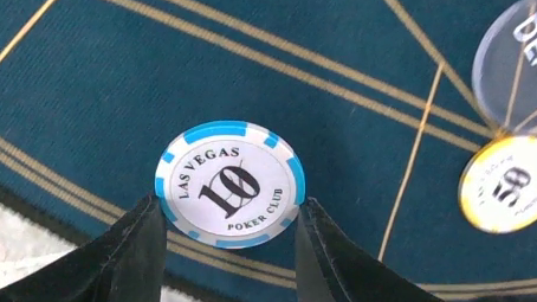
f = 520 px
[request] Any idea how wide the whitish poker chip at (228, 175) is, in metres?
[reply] 0.040
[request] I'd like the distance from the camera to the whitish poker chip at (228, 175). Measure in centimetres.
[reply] 13.8
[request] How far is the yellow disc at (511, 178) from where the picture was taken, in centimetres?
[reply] 19.5
